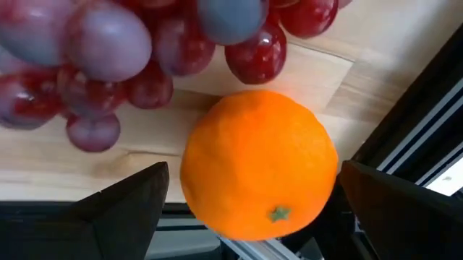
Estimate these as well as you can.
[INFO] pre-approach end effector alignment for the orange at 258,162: left: 0.2 cm, up: 1.0 cm
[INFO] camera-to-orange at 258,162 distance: 9.4 cm
